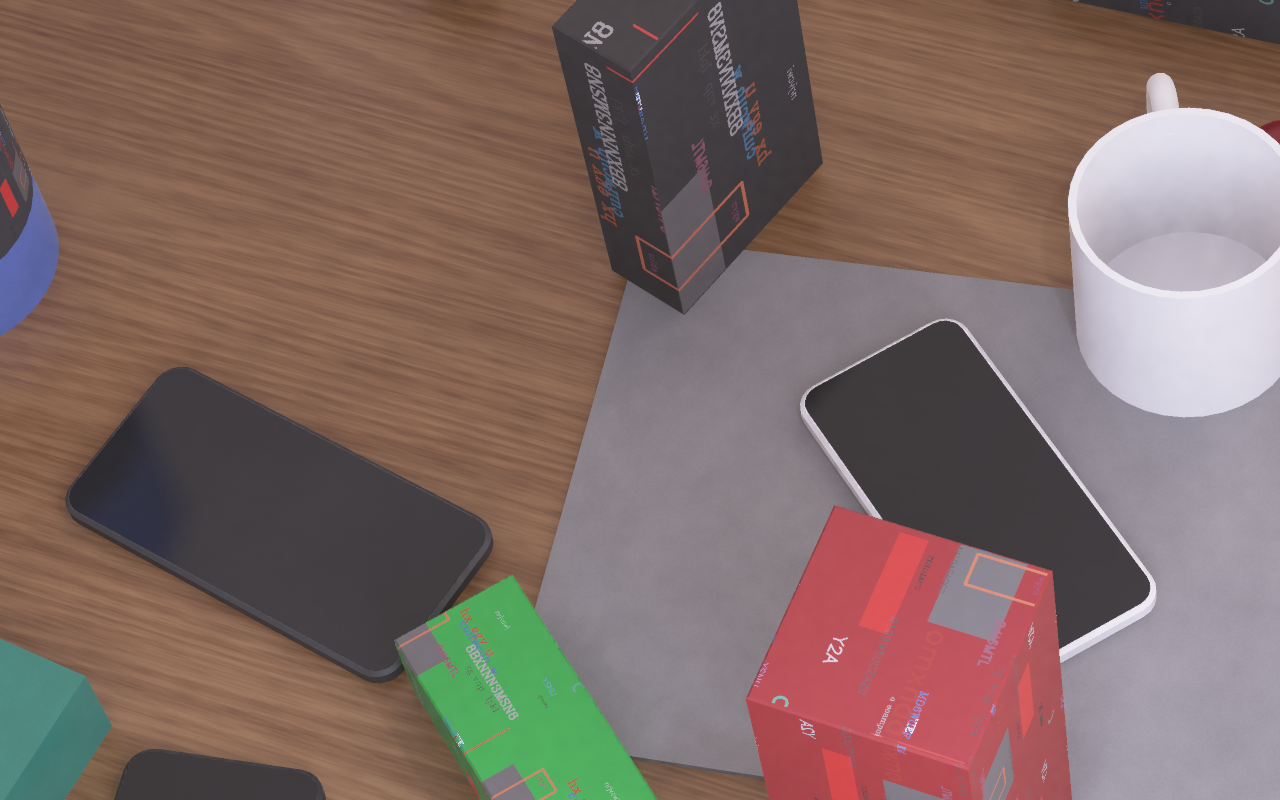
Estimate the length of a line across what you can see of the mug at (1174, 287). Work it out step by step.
Physical size ≈ 12.4 cm
Endpoints: (1174, 86), (1174, 415)
Apparent size = 415 − 86 = 329 px
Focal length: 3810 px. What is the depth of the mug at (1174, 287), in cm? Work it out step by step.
Distance from the camera = focal length × physical size / apparent size = 3810 × 12.4 / 329 = 143.6 cm
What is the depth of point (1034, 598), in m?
1.17
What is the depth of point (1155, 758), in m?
1.36
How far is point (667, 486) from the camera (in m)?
1.45
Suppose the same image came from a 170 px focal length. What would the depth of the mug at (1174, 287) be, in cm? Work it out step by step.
Distance from the camera = focal length × physical size / apparent size = 170 × 12.4 / 329 = 6.4 cm
